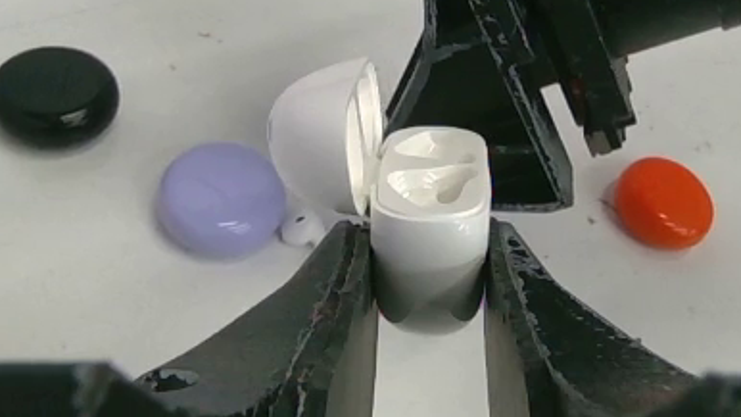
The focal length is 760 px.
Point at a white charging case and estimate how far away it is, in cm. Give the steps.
Position in the image: (419, 183)
Edge pixels: (317, 73), (479, 285)
Span in the image = √((479 - 317)² + (285 - 73)²) = 267 px
Actual span ≈ 4.6 cm
Depth = focal length × actual span / span in the image = 760 × 4.6 / 267 = 13.1 cm
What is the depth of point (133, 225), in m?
0.294
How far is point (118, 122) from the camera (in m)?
0.323
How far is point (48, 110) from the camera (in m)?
0.296
